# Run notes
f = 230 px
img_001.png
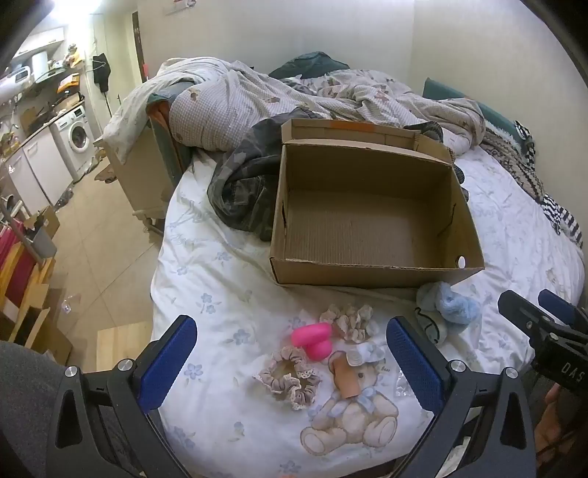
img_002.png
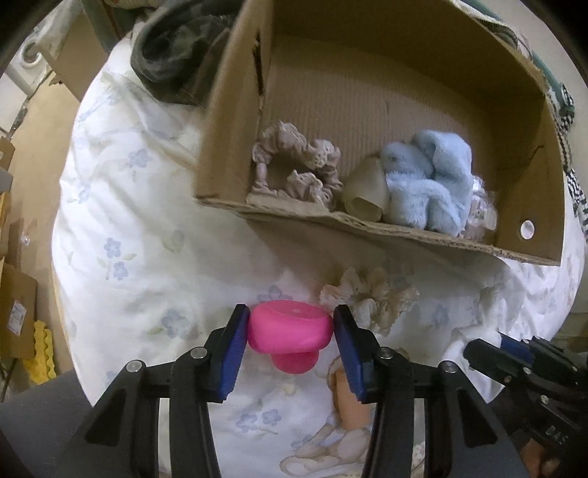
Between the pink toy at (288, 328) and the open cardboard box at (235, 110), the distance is 9.8 centimetres.
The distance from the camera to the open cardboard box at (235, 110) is 7.7 centimetres.
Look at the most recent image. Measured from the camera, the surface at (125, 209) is 13.5 centimetres away.
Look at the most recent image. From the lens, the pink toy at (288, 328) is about 10.1 centimetres away.
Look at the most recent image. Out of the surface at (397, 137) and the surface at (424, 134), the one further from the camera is the surface at (397, 137).
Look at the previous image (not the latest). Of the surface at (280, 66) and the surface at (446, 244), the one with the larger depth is the surface at (280, 66).
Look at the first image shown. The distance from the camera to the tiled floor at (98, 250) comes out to 98.3 centimetres.
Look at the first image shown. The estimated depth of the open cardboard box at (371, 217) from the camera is 36.8 centimetres.
